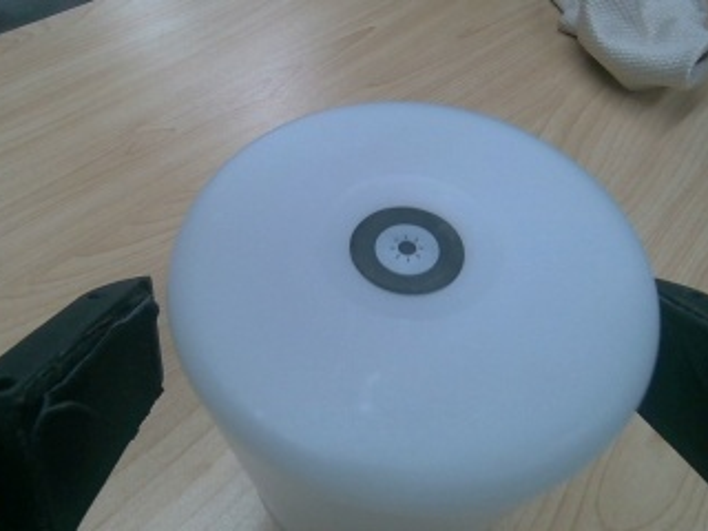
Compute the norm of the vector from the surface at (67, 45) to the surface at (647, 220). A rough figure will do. The distance is about 0.39 m.
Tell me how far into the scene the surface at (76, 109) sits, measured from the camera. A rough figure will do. Roughly 0.29 m from the viewpoint.
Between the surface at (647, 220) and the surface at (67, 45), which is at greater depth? Probably the surface at (67, 45).
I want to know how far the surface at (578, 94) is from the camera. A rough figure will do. Its depth is about 0.31 m.
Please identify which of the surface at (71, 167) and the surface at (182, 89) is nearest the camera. Going with the surface at (71, 167).
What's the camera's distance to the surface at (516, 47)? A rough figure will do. The depth is 0.34 m.
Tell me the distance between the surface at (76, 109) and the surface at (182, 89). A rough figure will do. About 0.07 m.
